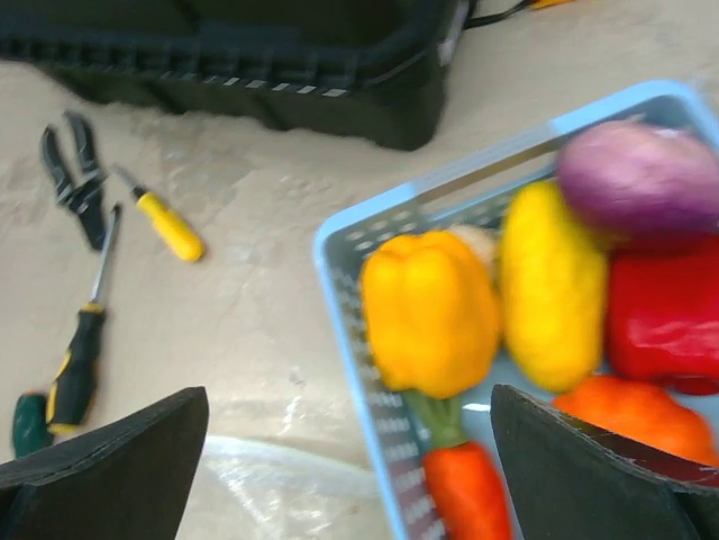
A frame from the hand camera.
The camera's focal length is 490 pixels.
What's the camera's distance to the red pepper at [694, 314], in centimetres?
22.9 cm
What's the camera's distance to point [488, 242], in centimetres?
28.9 cm
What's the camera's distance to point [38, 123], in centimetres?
52.2 cm
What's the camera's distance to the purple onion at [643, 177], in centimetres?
20.9 cm
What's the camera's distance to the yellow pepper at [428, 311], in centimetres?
23.9 cm
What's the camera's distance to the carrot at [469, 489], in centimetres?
25.7 cm
